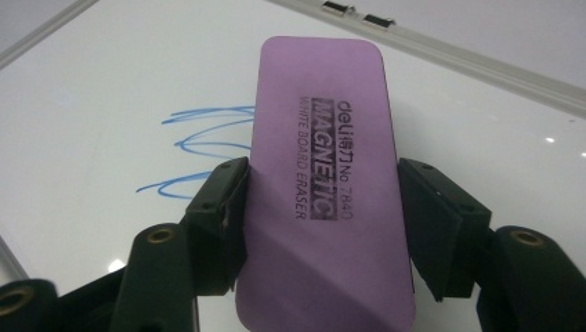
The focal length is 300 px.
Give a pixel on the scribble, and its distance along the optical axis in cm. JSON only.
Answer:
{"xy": [199, 148], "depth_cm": 17.9}

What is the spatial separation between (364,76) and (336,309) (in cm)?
7.0

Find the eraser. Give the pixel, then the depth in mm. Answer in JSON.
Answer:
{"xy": [321, 180], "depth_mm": 86}

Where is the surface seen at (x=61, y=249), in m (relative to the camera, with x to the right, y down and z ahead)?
(-0.126, 0.046, 0.162)

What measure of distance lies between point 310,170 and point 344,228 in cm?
1.9

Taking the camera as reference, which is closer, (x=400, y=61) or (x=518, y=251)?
(x=518, y=251)

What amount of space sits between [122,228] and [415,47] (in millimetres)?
203

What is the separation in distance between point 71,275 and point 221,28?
18.7cm

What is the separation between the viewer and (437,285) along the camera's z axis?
0.073 metres

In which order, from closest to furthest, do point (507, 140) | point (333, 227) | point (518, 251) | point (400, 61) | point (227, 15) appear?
point (518, 251) < point (333, 227) < point (507, 140) < point (400, 61) < point (227, 15)

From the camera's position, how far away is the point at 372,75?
9.7cm

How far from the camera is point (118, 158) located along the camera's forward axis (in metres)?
0.184

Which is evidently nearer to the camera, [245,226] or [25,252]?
[245,226]

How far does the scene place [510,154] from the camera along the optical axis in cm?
14.9

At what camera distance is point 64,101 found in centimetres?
21.7

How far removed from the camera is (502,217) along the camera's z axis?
0.137 meters

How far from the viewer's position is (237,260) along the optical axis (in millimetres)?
77

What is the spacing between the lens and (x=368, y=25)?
0.202 meters

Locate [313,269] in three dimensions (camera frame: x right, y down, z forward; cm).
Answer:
(0.5, 2.7, 7.8)
